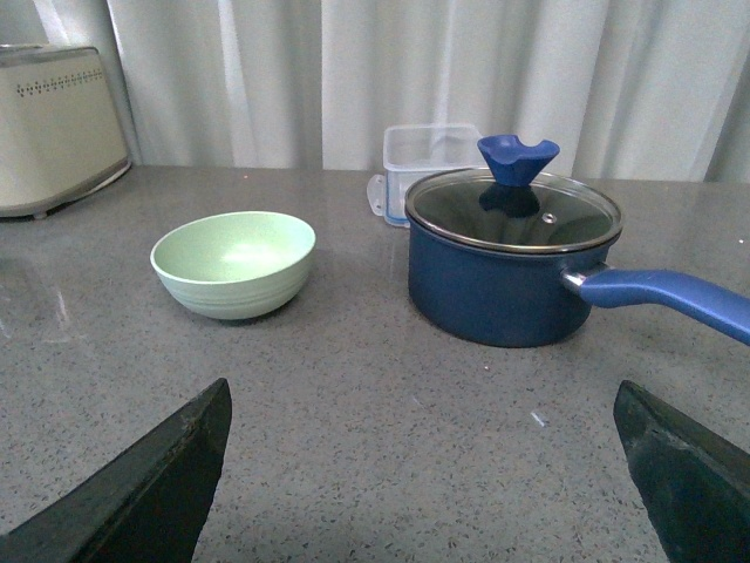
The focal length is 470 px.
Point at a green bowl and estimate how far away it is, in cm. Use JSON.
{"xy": [230, 264], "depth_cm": 44.7}
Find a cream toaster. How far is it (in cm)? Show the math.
Location: (63, 149)
Opposite edges: (65, 48), (65, 202)
Size in pixels = 202 - 48 = 154 px
Actual size ≈ 19.9 cm
Depth = focal length * actual size / size in pixels = 470 * 19.9 / 154 = 60.7 cm
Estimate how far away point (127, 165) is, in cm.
75.2
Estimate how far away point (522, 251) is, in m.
0.312
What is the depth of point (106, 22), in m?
0.674
